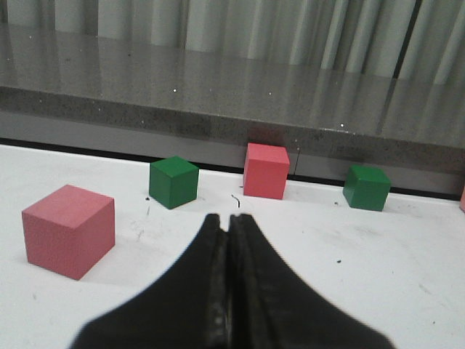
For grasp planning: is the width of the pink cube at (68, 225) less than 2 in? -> no
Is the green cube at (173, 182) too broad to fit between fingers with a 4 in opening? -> no
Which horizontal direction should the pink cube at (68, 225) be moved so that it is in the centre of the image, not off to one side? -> right
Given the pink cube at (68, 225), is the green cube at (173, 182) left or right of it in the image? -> right
